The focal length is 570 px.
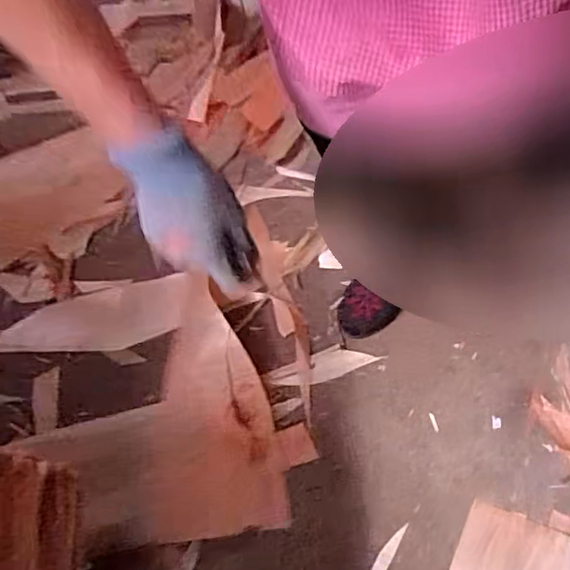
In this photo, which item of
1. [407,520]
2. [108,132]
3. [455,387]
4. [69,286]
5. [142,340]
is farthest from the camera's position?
[69,286]

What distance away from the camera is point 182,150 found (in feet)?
1.739

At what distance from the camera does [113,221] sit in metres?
1.230

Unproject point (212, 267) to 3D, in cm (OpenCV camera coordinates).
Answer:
(-11.1, -1.4, 106.1)

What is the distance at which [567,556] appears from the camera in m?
0.713

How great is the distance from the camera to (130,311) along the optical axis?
112.4cm

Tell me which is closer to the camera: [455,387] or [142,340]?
[455,387]

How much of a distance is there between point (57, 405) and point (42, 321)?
16.9cm

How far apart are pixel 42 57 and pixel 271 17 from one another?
0.220 meters

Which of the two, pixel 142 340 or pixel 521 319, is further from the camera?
pixel 142 340

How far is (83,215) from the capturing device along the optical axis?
1.246 metres

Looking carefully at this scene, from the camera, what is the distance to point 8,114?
4.578ft

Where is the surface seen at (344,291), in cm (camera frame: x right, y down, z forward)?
(11.2, 2.0, 103.2)

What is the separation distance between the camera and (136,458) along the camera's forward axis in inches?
36.76

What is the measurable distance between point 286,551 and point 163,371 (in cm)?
36.6

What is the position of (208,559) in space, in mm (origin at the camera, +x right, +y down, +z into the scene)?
(-117, 424, 855)

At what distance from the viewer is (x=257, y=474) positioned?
0.890 m

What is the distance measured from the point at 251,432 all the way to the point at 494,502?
0.404 meters

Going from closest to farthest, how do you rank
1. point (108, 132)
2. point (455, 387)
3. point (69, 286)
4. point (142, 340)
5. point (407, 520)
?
point (108, 132)
point (407, 520)
point (455, 387)
point (142, 340)
point (69, 286)

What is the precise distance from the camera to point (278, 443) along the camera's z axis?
2.984ft

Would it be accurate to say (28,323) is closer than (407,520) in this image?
No

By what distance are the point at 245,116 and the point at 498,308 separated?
637mm

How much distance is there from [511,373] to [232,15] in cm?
100.1
